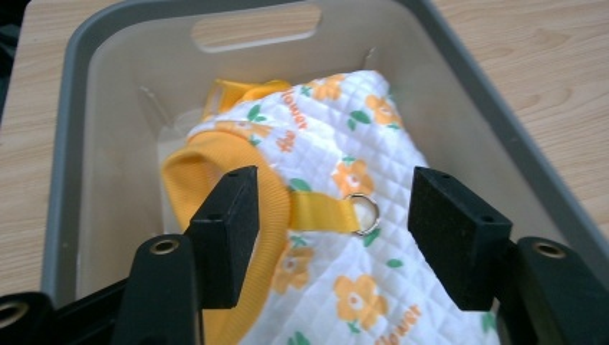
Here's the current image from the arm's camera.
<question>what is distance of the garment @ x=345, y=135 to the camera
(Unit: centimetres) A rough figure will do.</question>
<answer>It's about 20 cm away.</answer>
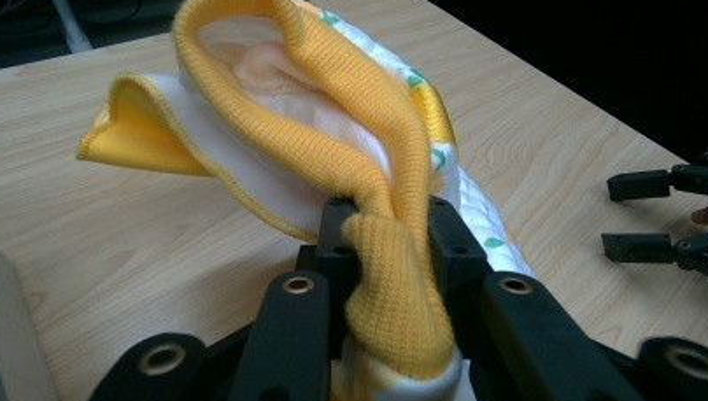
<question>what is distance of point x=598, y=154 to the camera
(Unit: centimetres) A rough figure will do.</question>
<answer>It's about 37 cm away.</answer>
